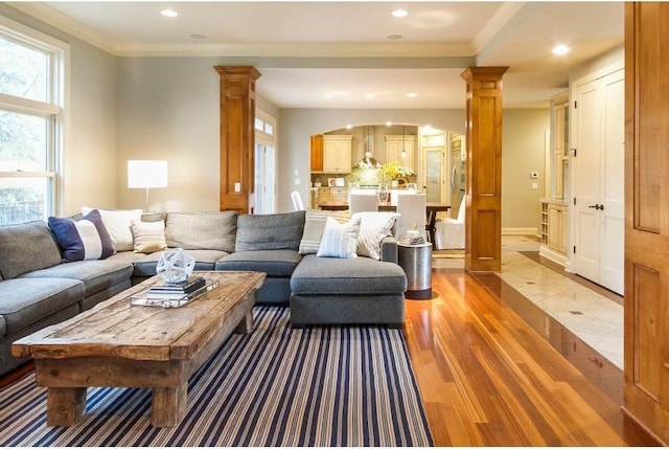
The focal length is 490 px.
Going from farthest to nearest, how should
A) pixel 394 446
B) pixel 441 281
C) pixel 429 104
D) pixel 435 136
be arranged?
1. pixel 435 136
2. pixel 429 104
3. pixel 441 281
4. pixel 394 446

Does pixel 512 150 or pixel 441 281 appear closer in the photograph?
pixel 441 281

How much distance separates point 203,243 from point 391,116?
231 inches

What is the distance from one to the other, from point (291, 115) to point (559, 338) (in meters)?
7.39

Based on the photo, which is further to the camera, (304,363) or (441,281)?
(441,281)

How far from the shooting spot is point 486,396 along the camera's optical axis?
8.57 ft

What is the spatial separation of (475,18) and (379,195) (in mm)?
3476

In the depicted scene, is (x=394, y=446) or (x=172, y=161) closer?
(x=394, y=446)

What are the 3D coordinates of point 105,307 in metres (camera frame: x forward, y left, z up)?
(2.78, 1.30, -0.47)

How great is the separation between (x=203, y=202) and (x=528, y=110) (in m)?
6.98

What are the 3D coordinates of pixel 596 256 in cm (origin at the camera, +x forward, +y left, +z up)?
(554, -295, -36)

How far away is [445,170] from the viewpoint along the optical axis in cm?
1151

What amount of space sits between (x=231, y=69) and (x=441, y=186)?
22.8 feet

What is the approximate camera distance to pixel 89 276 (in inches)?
146

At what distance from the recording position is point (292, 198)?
357 inches

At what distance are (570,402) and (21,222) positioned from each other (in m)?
4.65

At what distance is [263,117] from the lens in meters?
8.56

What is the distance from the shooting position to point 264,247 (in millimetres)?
4879

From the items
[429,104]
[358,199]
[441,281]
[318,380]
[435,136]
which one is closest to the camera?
[318,380]

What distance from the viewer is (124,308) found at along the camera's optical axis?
2756 mm

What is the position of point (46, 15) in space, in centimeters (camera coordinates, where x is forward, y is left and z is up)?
(467, 273, 198)

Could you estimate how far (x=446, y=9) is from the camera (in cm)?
464

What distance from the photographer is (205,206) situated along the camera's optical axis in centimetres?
616
